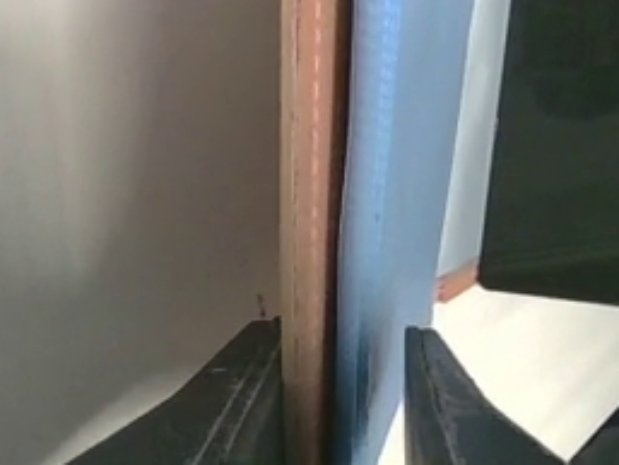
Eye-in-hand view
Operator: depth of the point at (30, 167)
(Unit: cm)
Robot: 12
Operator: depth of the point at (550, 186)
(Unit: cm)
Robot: 20
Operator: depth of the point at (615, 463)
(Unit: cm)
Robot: 39
